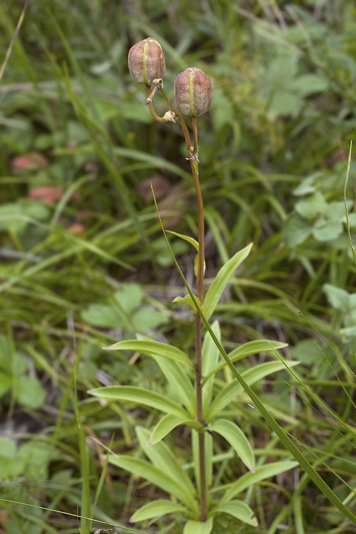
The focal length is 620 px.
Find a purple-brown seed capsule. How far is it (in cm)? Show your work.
Position in the image: (193, 92)
Edge pixels: (190, 67), (196, 116)
Size in pixels = sqrt((196 - 190)**2 + (116 - 67)**2) = 49 px
Physical size ~ 2.5 cm
Depth = focal length * physical size / size in pixels = 620 * 2.5 / 49 = 31.6 cm
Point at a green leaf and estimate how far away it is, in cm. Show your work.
Position in the image: (140, 398)
Edge pixels: (90, 390), (188, 414)
Size in pixels = sqrt((188 - 90)**2 + (414 - 390)**2) = 101 px
Physical size ~ 6.2 cm
Depth = focal length * physical size / size in pixels = 620 * 6.2 / 101 = 38.1 cm
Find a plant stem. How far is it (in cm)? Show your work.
Position in the image: (200, 284)
Edge pixels: (161, 88), (206, 514)
Size in pixels = sqrt((206 - 161)**2 + (514 - 88)**2) = 428 px
Physical size ~ 24.3 cm
Depth = focal length * physical size / size in pixels = 620 * 24.3 / 428 = 35.2 cm
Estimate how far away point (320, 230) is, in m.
0.476
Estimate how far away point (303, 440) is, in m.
0.490
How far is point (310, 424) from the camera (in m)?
0.475
